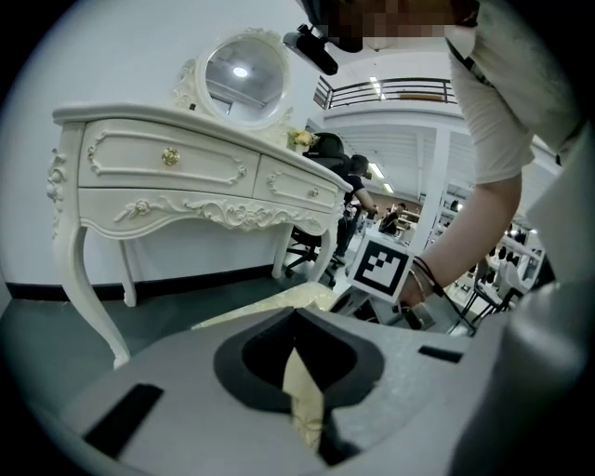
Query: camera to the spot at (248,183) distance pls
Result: Roughly 34.2 centimetres from the viewpoint.
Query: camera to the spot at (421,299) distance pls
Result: Roughly 15.6 centimetres from the viewpoint.
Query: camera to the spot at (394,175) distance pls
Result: Roughly 380.8 centimetres from the viewpoint.
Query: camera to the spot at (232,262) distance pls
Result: Roughly 85.3 centimetres from the viewpoint.
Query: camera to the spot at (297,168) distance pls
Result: Roughly 41.2 centimetres from the viewpoint.
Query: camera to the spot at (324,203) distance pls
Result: Roughly 54.1 centimetres from the viewpoint.
